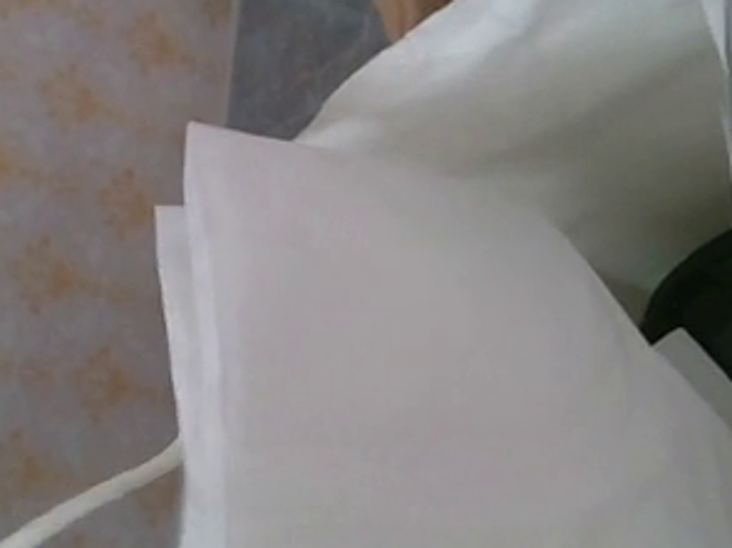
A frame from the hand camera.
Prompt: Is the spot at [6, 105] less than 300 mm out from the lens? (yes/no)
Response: no

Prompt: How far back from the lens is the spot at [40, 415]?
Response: 690 mm

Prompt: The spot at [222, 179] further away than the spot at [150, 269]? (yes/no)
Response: no

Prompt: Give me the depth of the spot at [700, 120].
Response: 242 mm

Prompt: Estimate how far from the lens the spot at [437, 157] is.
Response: 248 mm

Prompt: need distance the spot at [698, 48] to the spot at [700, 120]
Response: 37 mm

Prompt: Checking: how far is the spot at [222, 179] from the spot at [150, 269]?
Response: 569 mm

